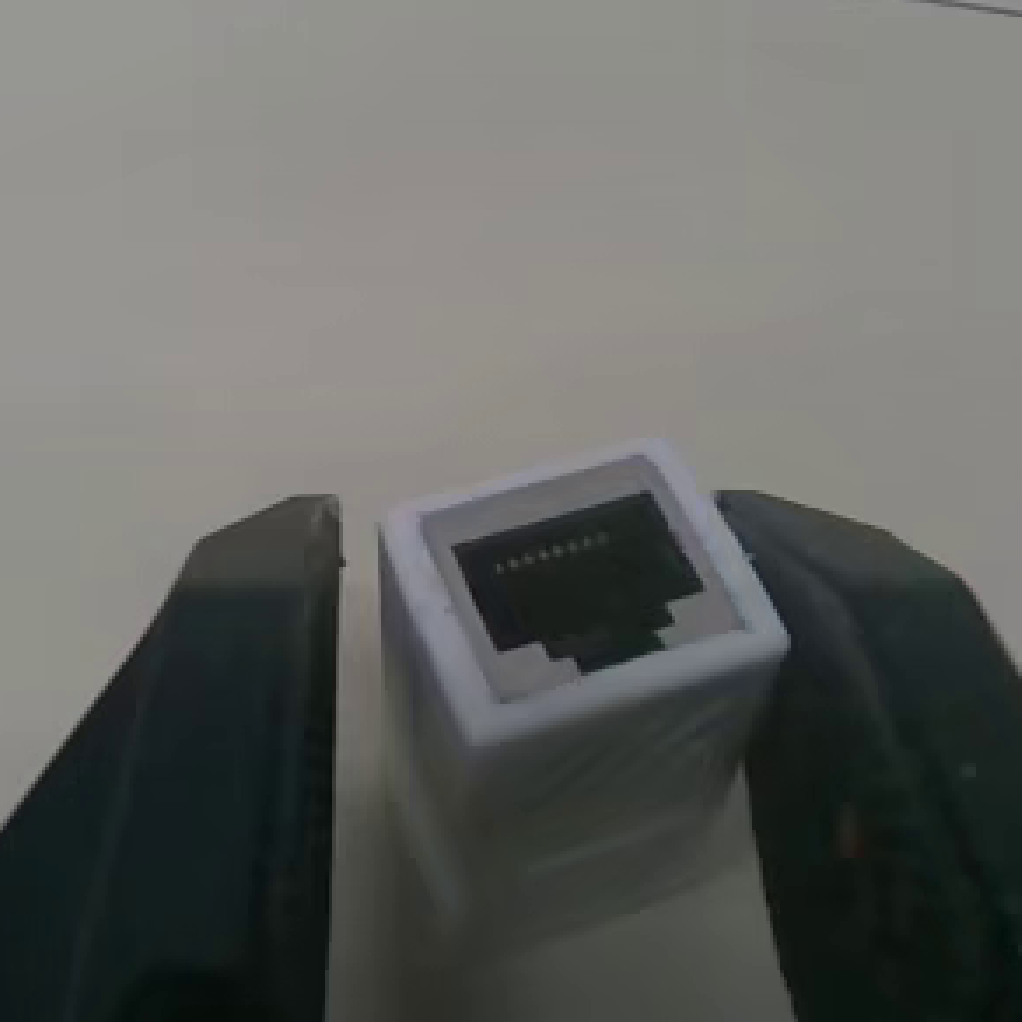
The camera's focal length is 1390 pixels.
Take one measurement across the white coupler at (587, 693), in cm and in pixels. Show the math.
Physical span ≈ 2.9 cm
Opposite edges: (532, 472), (640, 904)
Span in pixels = √((640 - 532)² + (904 - 472)²) = 445 px
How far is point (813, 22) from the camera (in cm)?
17.1
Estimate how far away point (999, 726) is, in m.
0.068
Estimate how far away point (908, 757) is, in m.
0.067
